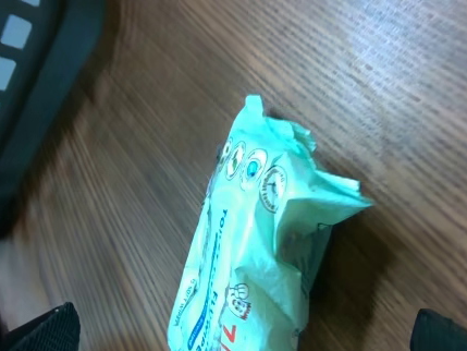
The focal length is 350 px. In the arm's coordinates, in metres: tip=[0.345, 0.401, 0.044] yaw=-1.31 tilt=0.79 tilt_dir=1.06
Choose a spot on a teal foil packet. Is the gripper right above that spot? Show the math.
Teal foil packet: at (275, 203)
Spot straight below the gripper: (268, 315)
Gap right in the picture: about 0.005 m
Gap up in the picture: about 0.033 m
Picture right, in the arm's axes = (cos(yaw), sin(yaw)) = (cos(-1.31), sin(-1.31)) = (0.258, -0.966)
Picture up, in the arm's axes = (-sin(yaw), cos(yaw)) = (0.966, 0.258)
Move = gap right * picture right + gap up * picture up = 0.005 * (0.258, -0.966) + 0.033 * (0.966, 0.258) = (0.033, 0.004) m
Goal = tip + move = (0.345, 0.401) + (0.033, 0.004) = (0.378, 0.405) m
Distance to move = sqrt(0.033^2 + 0.004^2) = 0.033 m
Lined up (within 0.02 m)? 0.033 >= 0.02, so no
